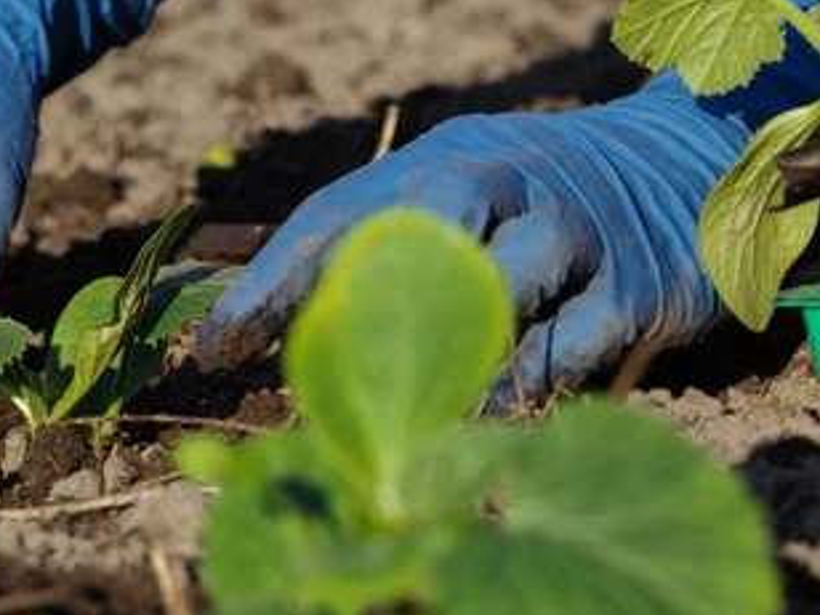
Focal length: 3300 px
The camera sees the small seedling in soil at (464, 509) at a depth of 0.63 metres.
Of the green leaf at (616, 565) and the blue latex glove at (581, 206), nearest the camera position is the green leaf.
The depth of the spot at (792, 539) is 0.74 metres.
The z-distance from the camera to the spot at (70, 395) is 0.81 metres.
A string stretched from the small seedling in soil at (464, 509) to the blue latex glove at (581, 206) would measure 0.21 metres.
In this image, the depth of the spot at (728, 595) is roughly 0.60 metres.
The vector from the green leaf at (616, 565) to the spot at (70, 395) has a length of 0.24 metres.
